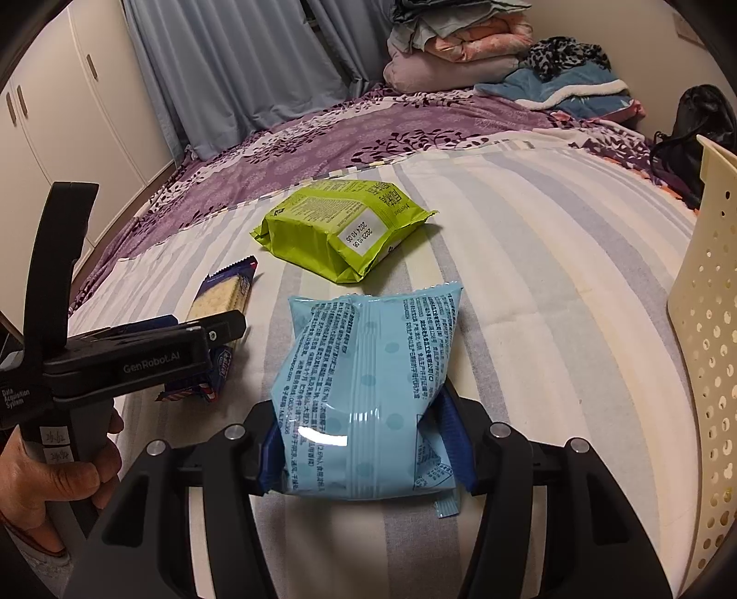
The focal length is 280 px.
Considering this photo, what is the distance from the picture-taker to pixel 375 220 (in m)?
0.178

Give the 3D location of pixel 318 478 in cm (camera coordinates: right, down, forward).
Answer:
(-1.5, 5.4, 7.5)

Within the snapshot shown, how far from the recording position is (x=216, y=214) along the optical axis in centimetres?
57.4

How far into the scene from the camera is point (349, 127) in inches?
30.25

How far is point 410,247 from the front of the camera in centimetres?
19.4

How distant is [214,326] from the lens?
0.142 m

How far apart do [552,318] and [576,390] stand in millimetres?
42

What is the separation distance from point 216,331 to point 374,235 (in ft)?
0.366

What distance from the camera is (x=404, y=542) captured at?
0.080 metres

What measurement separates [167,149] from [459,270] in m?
1.609

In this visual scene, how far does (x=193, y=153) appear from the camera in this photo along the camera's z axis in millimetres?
1164

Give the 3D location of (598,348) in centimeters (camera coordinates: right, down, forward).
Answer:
(11.5, 2.2, 10.5)

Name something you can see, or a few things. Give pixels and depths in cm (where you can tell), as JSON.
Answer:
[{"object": "green snack bag", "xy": [340, 226], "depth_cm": 16.9}, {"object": "light blue snack bag", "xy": [369, 382], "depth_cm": 9.1}, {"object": "cream perforated basket", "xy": [709, 323]}]

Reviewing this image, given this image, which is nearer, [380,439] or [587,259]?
[380,439]

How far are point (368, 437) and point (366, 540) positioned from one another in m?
0.054

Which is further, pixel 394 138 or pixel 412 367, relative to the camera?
pixel 394 138

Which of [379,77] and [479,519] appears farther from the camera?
[379,77]

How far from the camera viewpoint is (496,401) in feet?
0.357
